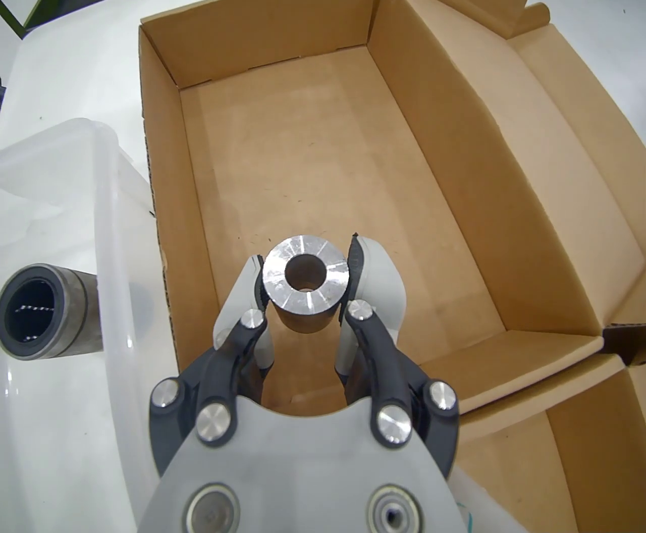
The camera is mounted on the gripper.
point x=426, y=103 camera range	18.7 centimeters
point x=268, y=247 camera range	19.1 centimeters
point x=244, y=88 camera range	23.3 centimeters
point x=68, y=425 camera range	16.2 centimeters
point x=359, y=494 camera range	4.5 centimeters
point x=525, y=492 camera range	14.4 centimeters
